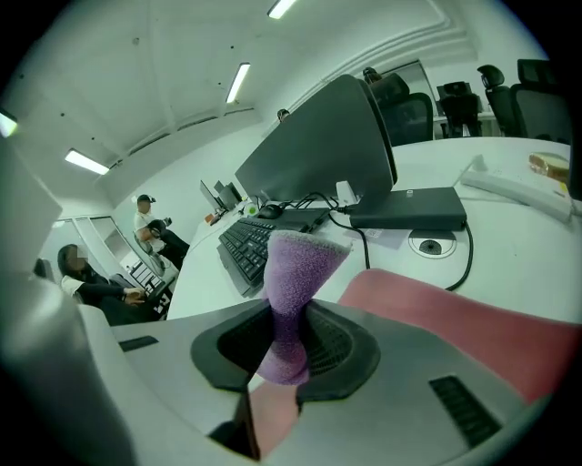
The surface at (388, 196): more than 1.4 feet from the lens or not? Nope.
What is the range offset of the surface at (185, 237) behind the surface at (267, 308)? Reply in plain English. Looks like 9.6 feet.
Find the distance between the surface at (299, 130) and the camera. Reply in plain English. It's about 0.9 feet away.
Tell me how far into the scene the surface at (245, 155) sits, measured from the camera. Reply in plain English. Somewhere near 12.1 feet.
Depth to the surface at (175, 150), please. Reply in plain English. The surface at (175, 150) sits about 8.9 feet away.
Report the depth value at the surface at (198, 152). Reply in plain English. Maybe 9.9 feet.
